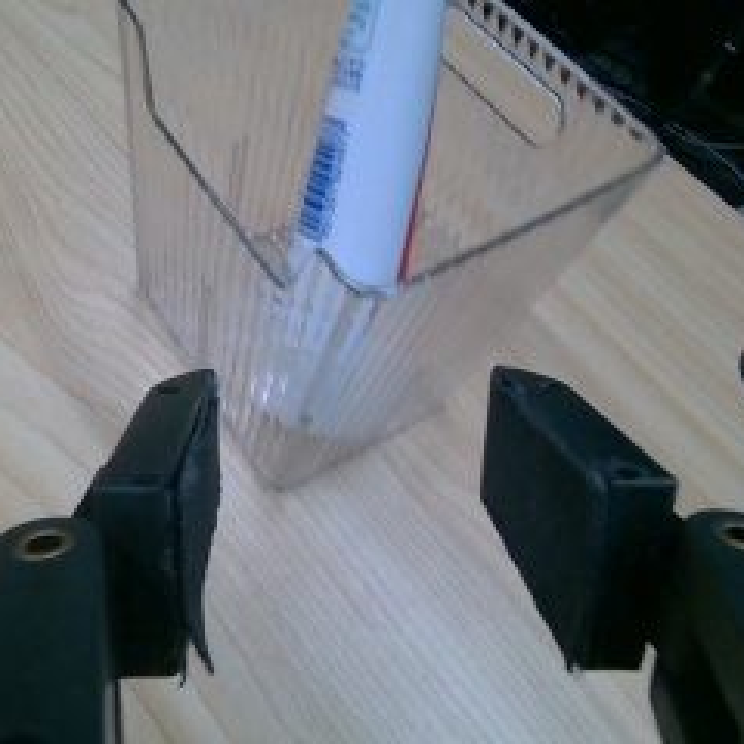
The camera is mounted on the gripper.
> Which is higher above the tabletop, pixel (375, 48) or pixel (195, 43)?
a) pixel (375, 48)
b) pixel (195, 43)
a)
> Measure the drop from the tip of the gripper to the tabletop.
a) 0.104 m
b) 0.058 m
a)
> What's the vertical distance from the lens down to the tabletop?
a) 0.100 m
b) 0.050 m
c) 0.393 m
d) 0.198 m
d)
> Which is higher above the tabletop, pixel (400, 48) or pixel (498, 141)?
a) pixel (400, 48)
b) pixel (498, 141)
a)
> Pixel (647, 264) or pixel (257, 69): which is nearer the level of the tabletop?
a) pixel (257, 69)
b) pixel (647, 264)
b)
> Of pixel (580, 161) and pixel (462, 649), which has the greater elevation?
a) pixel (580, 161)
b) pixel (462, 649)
a)
